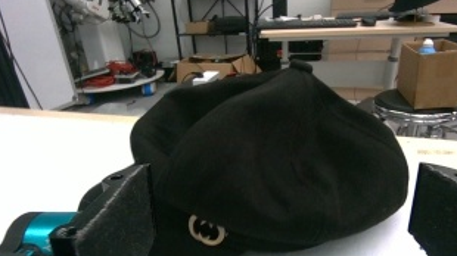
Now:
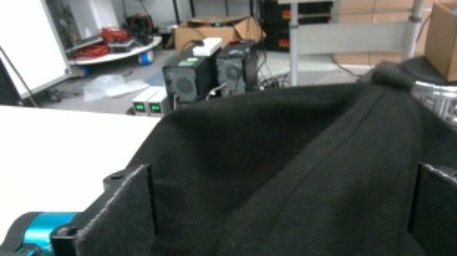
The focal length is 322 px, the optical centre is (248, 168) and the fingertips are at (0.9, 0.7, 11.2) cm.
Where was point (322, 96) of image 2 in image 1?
[259, 78]
